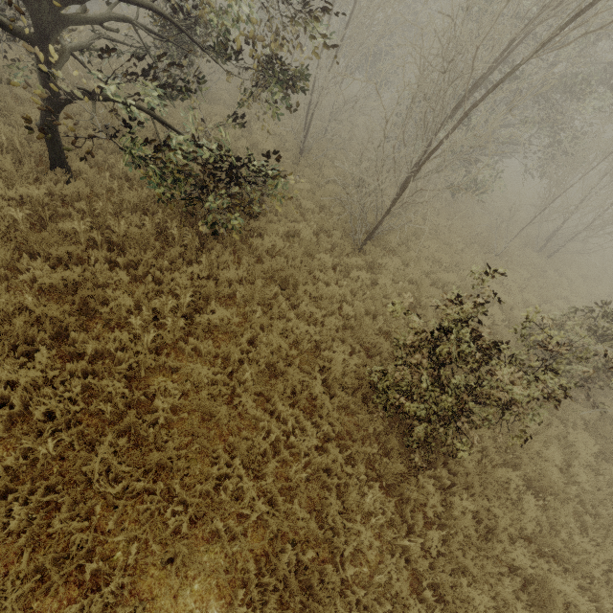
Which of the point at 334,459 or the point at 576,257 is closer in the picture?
the point at 334,459

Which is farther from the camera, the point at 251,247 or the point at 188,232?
the point at 251,247

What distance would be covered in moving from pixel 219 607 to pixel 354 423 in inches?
132

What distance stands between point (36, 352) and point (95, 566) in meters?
3.21

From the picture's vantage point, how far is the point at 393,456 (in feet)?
17.9

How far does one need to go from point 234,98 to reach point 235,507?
56.4ft

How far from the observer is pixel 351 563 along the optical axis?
4535 millimetres

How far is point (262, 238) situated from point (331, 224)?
279cm

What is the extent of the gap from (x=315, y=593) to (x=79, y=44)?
11.1 metres

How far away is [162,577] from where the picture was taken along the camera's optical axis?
3.76 meters

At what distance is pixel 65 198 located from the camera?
22.8ft

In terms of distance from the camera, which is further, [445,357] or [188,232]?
[188,232]

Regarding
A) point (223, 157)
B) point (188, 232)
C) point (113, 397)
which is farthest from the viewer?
point (188, 232)

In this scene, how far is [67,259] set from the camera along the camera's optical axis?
5.79 meters

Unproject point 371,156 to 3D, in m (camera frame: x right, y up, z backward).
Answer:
(1.70, 3.95, -8.07)

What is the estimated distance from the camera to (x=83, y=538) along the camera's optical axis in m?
3.64

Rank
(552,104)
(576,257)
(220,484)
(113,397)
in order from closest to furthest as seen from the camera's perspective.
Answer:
(113,397)
(220,484)
(552,104)
(576,257)

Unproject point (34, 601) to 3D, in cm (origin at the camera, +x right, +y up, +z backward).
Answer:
(-292, -315, -328)

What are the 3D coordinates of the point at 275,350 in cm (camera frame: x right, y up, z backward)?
(-63, -88, -617)

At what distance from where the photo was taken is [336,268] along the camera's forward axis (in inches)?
360

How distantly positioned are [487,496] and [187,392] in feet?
19.2

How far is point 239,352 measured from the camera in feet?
19.1

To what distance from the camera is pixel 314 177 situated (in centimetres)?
1233
